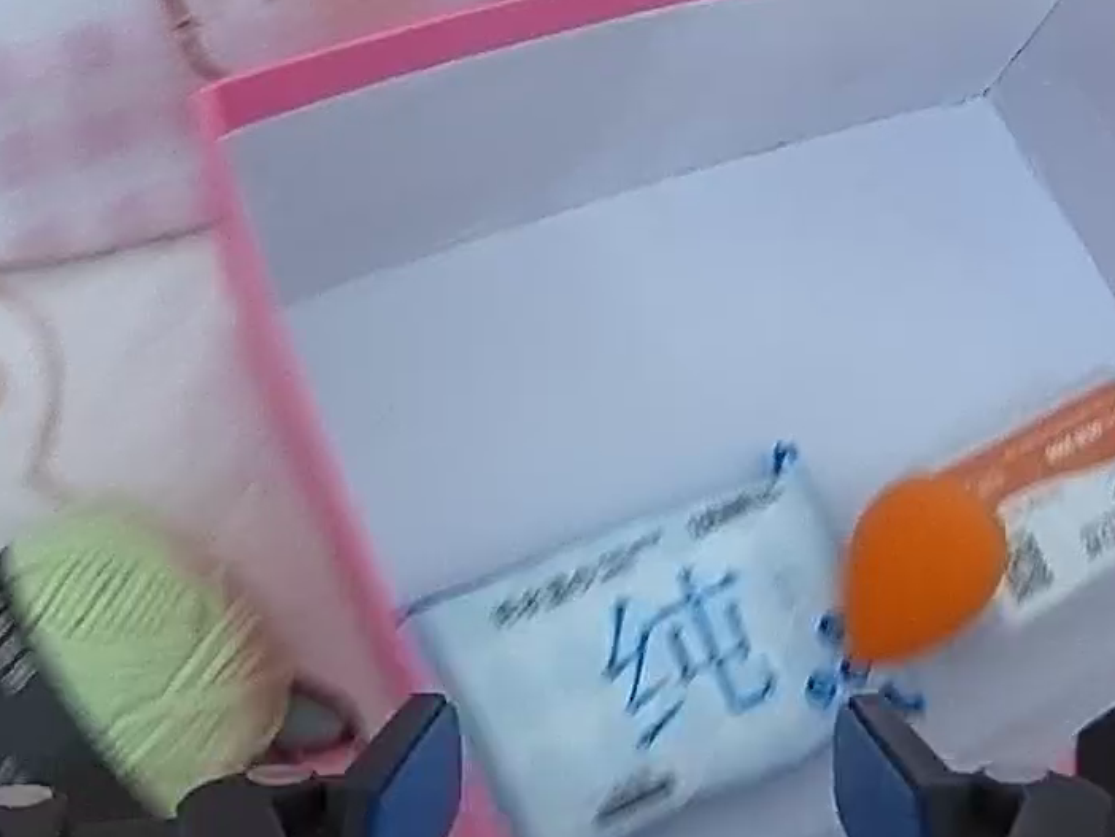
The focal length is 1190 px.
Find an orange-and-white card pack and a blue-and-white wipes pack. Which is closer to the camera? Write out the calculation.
Orange-and-white card pack: at (1095, 483), depth ≈ 33.0 cm
Blue-and-white wipes pack: at (642, 658), depth ≈ 29.8 cm
Comparison: 29.8 < 33.0
Closer: blue-and-white wipes pack
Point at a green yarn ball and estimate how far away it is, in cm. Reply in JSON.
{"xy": [64, 664], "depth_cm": 22.1}
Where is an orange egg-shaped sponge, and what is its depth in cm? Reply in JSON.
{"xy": [920, 563], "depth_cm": 28.6}
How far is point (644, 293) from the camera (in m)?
0.356
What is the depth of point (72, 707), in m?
0.219
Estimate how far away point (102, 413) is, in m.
0.305
